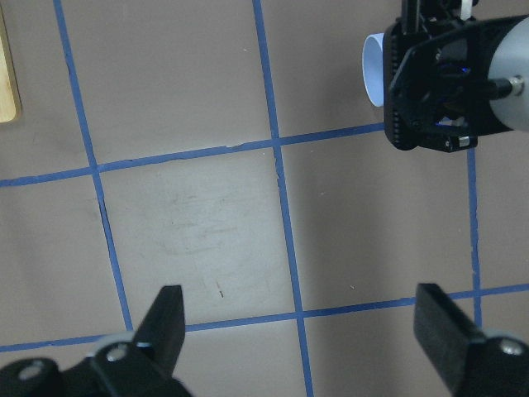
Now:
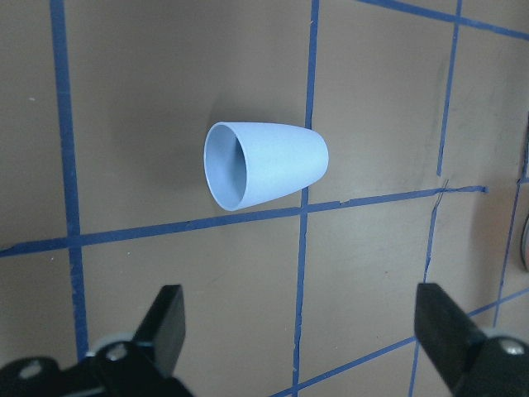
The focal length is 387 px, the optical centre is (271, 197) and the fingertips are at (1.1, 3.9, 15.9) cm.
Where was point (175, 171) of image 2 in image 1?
[342, 87]
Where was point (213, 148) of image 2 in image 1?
[370, 63]
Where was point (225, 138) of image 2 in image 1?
[376, 53]
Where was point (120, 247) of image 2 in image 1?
[305, 146]
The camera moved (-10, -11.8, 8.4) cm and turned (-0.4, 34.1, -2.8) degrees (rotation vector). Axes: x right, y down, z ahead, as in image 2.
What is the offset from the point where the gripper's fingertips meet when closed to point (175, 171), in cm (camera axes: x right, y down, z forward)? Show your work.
Same point in image 1: (342, 87)
Lens distortion: small
With the camera's turn undone = (342, 87) rotated by (0.4, -34.1, 2.8) degrees = (107, 74)
Shift in y = 74 - 171 = -97 px
Pixels from centre = 74 - 197 = -123 px
Depth = (focal length × move down - pixels from centre × move ahead) / shift = (387 × (-11.8) - (-123) × 8.4) / (-97) = (-4566.6 - (-1033.2)) / (-97) = -3533.4 / (-97) = 36.4 cm
Right of the camera = (x - centre x) × depth / focal length = (175 - 271) × 36.4 / 387 = -9.0 cm
Down from the camera = (y - centre y) × depth / focal length = (171 - 197) × 36.4 / 387 = -2.4 cm
From the fingertips = (right, down, depth) - fingertips = (-9.0, -2.4, 36.4) - (1.1, 3.9, 15.9) = (-10.1, -6.3, 20.5) cm
Between the fingers? no
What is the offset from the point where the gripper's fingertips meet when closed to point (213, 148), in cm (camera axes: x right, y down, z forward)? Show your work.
Same point in image 1: (370, 63)
Lens distortion: small
With the camera's turn undone = (370, 63) rotated by (0.4, -34.1, 2.8) degrees = (139, 56)
Shift in y = 56 - 148 = -92 px
Pixels from centre = 56 - 197 = -141 px
Depth = (focal length × move down - pixels from centre × move ahead) / shift = (387 × (-11.8) - (-141) × 8.4) / (-92) = (-4566.6 - (-1184.4)) / (-92) = -3382.2 / (-92) = 36.8 cm
Right of the camera = (x - centre x) × depth / focal length = (213 - 271) × 36.8 / 387 = -5.5 cm
Down from the camera = (y - centre y) × depth / focal length = (148 - 197) × 36.8 / 387 = -4.7 cm
From the fingertips = (right, down, depth) - fingertips = (-5.5, -4.7, 36.8) - (1.1, 3.9, 15.9) = (-6.6, -8.6, 20.9) cm
Between the fingers? no
